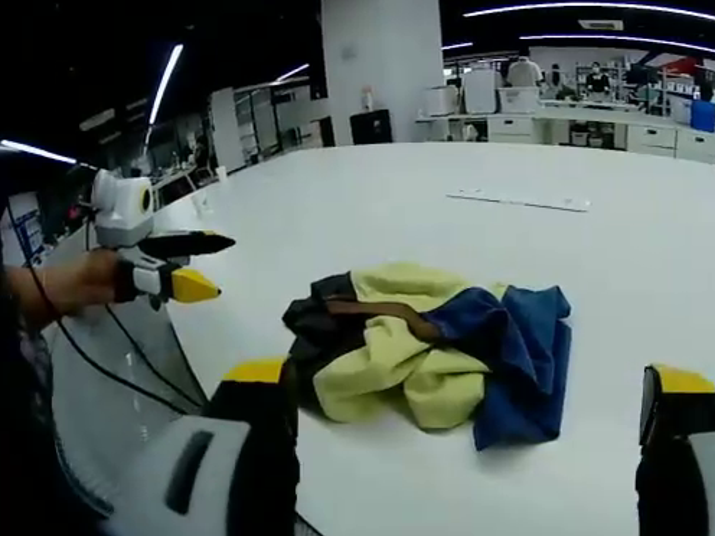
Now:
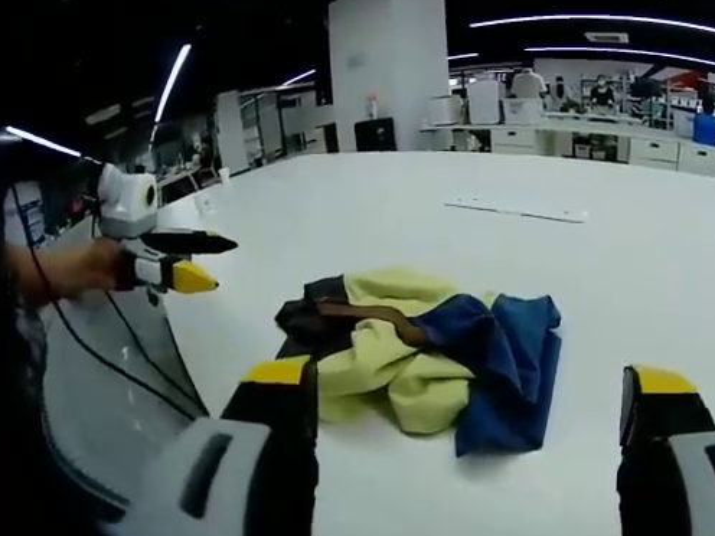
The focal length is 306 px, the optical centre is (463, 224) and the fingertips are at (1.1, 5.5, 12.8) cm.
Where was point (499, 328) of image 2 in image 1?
[512, 321]
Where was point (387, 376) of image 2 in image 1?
[402, 373]
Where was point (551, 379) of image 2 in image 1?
[564, 369]
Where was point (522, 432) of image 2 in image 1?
[538, 423]
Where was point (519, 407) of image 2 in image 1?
[534, 398]
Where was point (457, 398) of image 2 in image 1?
[473, 392]
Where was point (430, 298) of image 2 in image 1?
[440, 293]
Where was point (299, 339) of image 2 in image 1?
[309, 339]
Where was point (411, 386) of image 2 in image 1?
[427, 382]
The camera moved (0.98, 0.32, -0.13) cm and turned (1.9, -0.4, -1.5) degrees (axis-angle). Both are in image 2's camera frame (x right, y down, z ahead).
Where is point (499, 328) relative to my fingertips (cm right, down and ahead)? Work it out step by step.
In image 1: (512, 321)
Lens distortion: small
Corrected for the turn = (512, 321) rotated by (-1.9, 0.4, 1.5) degrees = (512, 334)
Parallax in x = 512 - 499 = 13 px
Pixels from centre = 512 - 463 = 49 px
Depth = (focal length * move right - pixels from centre * move ahead) / parallax = (306 * 0.98 - 49 * (-0.13)) / 13 = (299.88 - (-6.37)) / 13 = 306.25 / 13 = 23.6 cm
Right of the camera: about 2.9 cm
Down from the camera: about 8.4 cm
From the fingertips = (right, down, depth) - fingertips = (2.9, 8.4, 23.6) - (1.1, 5.5, 12.8) = (1.8, 2.9, 10.8) cm
Is that point where the fingertips would close? no
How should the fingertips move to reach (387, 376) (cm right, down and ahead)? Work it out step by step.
In image 1: (402, 373)
Lens distortion: too large to triangulate
Depth by eye: about 20.3 cm
Right of the camera: about -5.7 cm
Down from the camera: about 11.4 cm
From the fingertips = (right, down, depth) - fingertips = (-5.7, 11.4, 20.3) - (1.1, 5.5, 12.8) = (-6.8, 5.9, 7.5) cm
Is that point where the fingertips would close? no
